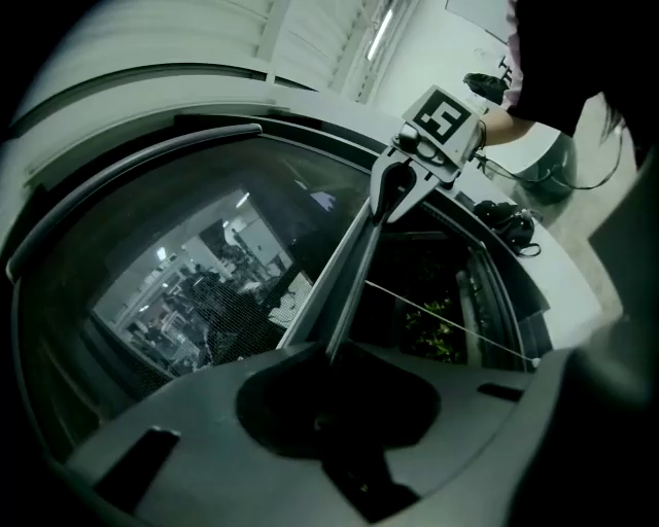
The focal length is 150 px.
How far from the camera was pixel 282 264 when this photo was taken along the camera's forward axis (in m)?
0.149

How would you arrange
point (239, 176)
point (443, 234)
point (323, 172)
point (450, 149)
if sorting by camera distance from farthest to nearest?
point (443, 234)
point (323, 172)
point (239, 176)
point (450, 149)

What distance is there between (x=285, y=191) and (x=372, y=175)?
0.132 metres

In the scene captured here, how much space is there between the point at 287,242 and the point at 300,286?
52 mm

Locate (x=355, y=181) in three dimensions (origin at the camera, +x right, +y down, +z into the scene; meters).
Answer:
(0.048, -0.168, 0.295)

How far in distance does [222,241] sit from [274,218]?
0.210 ft

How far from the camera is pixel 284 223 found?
17.6 centimetres

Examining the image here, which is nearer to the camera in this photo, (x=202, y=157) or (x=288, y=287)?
(x=288, y=287)

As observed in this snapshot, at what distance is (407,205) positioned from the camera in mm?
198

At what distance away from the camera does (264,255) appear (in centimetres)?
14.9

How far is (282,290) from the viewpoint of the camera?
137 millimetres

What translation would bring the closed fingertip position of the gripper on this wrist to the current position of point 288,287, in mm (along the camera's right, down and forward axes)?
(-48, -31, 29)

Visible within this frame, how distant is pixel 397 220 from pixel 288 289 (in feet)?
0.587

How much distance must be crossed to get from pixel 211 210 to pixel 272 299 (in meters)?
0.137

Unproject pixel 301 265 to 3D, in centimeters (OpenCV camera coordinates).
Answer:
(-3.1, 0.1, 15.2)

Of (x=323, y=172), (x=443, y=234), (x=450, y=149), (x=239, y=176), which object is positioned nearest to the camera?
(x=450, y=149)

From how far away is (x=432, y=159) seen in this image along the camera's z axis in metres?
0.155

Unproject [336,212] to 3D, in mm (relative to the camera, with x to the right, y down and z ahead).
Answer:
(5, -71, 209)

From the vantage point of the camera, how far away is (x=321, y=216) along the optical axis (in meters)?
0.198

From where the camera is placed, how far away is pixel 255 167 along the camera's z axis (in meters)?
0.240

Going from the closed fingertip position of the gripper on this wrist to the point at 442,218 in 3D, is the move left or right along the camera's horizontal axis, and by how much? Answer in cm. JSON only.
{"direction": "right", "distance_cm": 28.4}

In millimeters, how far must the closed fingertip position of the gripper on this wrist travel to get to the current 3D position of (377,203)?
189

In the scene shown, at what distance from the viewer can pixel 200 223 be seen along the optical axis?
14.6 centimetres

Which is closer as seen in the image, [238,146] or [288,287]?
[288,287]

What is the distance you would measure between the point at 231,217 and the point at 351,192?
0.193m
